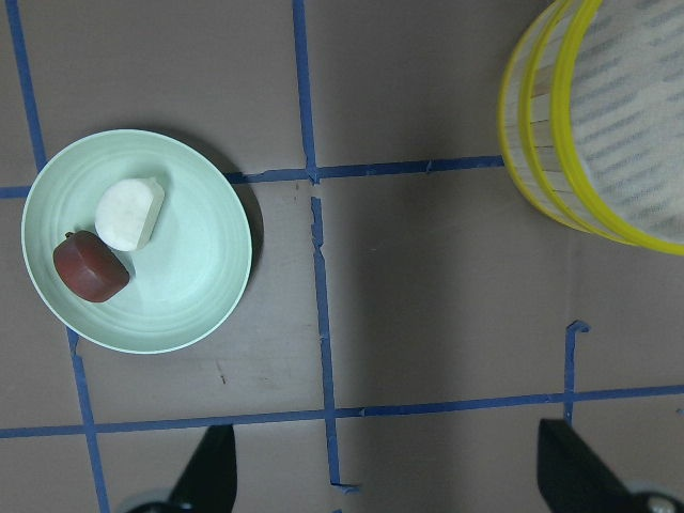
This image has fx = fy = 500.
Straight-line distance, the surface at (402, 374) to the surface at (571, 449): 0.37 m.
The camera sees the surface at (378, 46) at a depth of 0.43 m.
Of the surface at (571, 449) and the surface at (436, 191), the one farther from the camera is the surface at (436, 191).
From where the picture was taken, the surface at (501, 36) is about 0.43 m away.
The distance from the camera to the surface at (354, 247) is 0.47 m.
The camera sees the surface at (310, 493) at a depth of 0.52 m.
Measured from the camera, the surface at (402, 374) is 0.49 m away.
